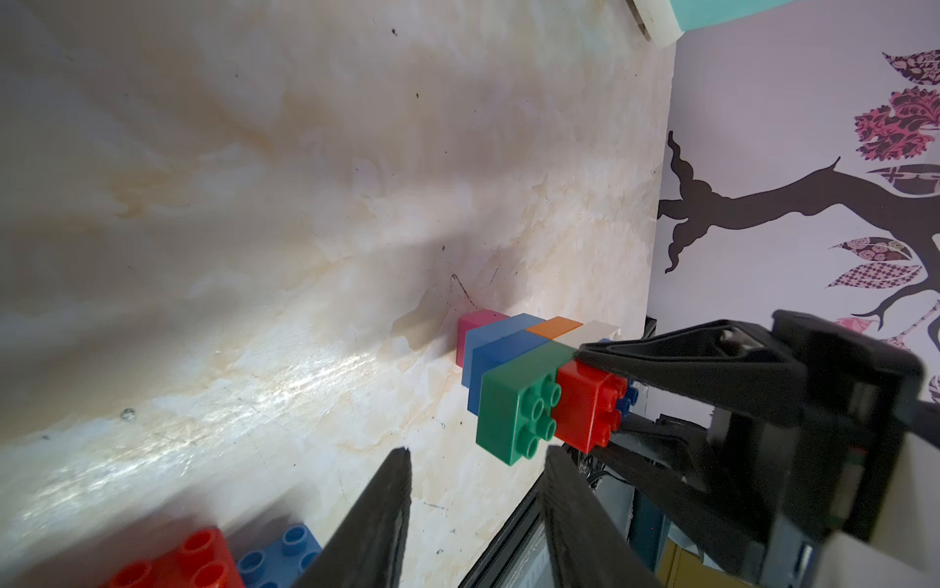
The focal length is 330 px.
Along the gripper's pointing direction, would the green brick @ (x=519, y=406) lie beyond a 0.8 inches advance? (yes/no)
yes
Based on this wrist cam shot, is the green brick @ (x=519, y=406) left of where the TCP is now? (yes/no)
no
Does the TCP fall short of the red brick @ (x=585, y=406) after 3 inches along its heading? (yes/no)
no
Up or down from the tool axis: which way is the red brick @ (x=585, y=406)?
down
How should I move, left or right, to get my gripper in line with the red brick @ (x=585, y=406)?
right
